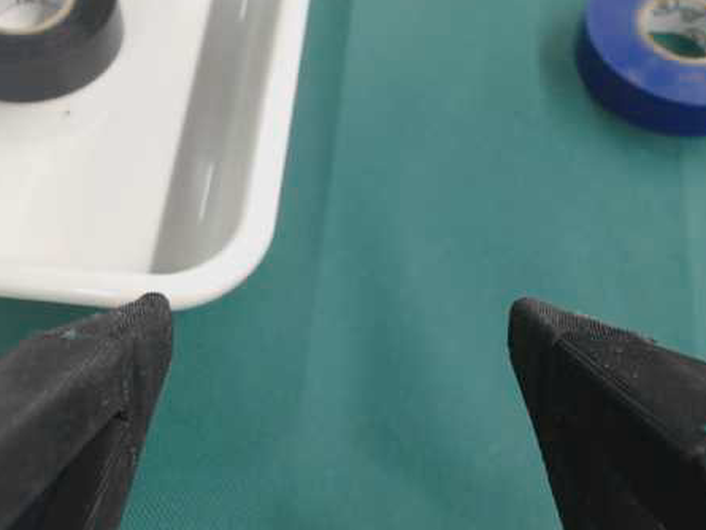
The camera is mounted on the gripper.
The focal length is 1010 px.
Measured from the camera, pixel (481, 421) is 0.307 meters away.
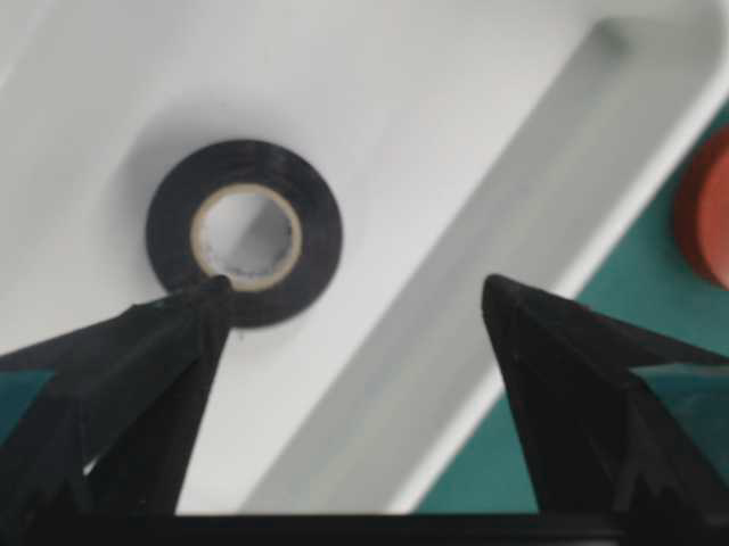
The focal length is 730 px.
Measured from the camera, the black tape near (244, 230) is 0.264 meters away.
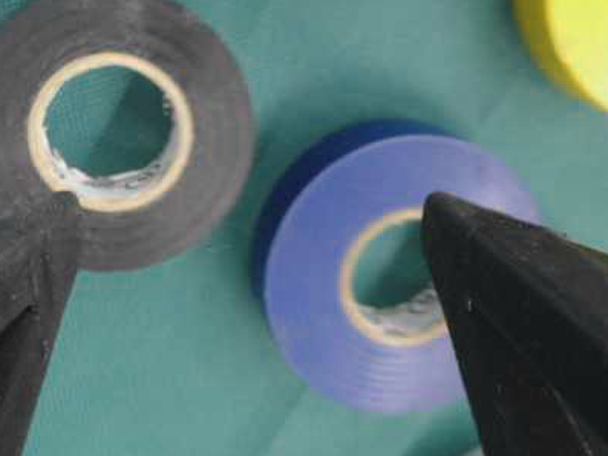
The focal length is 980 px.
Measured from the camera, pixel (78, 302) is 0.248 meters away.
